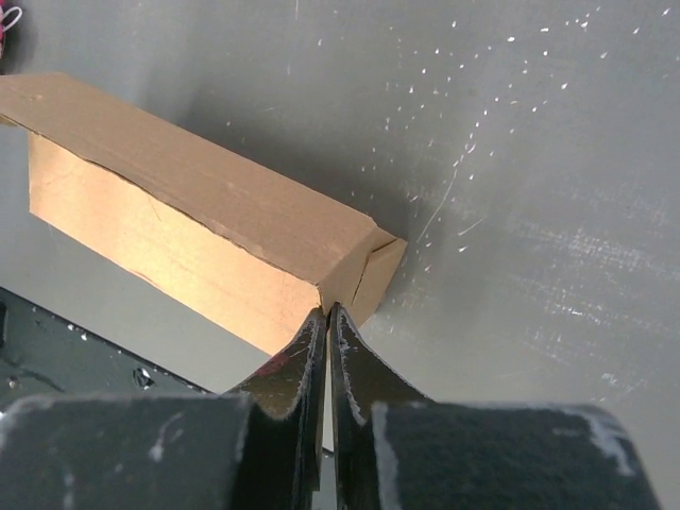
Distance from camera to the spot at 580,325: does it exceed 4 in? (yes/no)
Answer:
Yes.
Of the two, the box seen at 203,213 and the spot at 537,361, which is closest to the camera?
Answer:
box seen at 203,213
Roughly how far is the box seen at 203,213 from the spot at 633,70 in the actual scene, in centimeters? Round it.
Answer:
21
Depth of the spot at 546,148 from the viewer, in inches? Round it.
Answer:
8
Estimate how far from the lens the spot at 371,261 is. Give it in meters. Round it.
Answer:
0.18
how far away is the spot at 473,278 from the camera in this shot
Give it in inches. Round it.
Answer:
9
